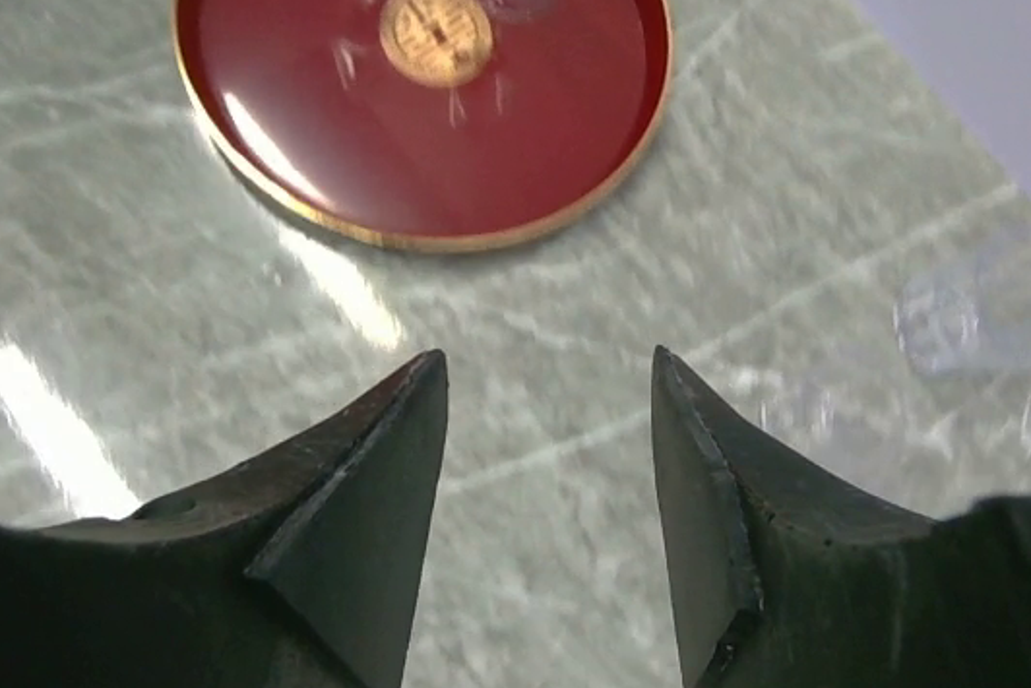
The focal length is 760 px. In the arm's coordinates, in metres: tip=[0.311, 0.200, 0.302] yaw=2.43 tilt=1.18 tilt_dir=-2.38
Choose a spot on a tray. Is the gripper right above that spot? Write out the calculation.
Tray: at (392, 161)
Going straight down, the gripper lands at: (455, 458)
Offset right in the image ≈ -0.045 m
Offset up in the image ≈ 0.172 m
Image right, in the arm's axes = (cos(yaw), sin(yaw)) = (cos(2.43), sin(2.43)) = (-0.757, 0.653)
Image up, in the arm's axes = (-sin(yaw), cos(yaw)) = (-0.653, -0.757)
Move = offset right · image right + offset up · image up = -0.045 · (-0.757, 0.653) + 0.172 · (-0.653, -0.757) = (-0.078, -0.160) m
Target = tip + move = (0.311, 0.200) + (-0.078, -0.160) = (0.233, 0.040) m
Distance to move = √((-0.078)² + (-0.160)²) = 0.178 m
Lined up (within 0.02 m)? 0.178 ≥ 0.02, so no
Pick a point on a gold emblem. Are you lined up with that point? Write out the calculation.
Gold emblem: at (435, 28)
Going straight down, the gripper lands at: (455, 458)
Offset right in the image ≈ -0.026 m
Offset up in the image ≈ 0.267 m
Image right, in the arm's axes = (cos(yaw), sin(yaw)) = (cos(2.43), sin(2.43)) = (-0.757, 0.653)
Image up, in the arm's axes = (-sin(yaw), cos(yaw)) = (-0.653, -0.757)
Move = offset right · image right + offset up · image up = -0.026 · (-0.757, 0.653) + 0.267 · (-0.653, -0.757) = (-0.155, -0.219) m
Target = tip + move = (0.311, 0.200) + (-0.155, -0.219) = (0.156, -0.019) m
Distance to move = √((-0.155)² + (-0.219)²) = 0.268 m
Lined up (within 0.02 m)? 0.268 ≥ 0.02, so no
